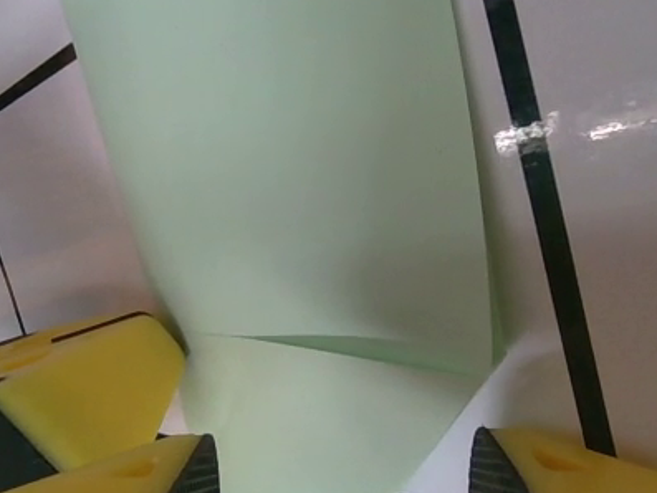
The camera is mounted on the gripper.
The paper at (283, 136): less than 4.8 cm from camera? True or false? False
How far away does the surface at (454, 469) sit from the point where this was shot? 10.5 cm
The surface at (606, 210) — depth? 7.6 cm
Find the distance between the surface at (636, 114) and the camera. 7.1 cm
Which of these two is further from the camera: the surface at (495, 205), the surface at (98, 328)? The surface at (98, 328)
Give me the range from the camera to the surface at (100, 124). 15.1 cm
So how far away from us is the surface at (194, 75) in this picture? 12.2 cm
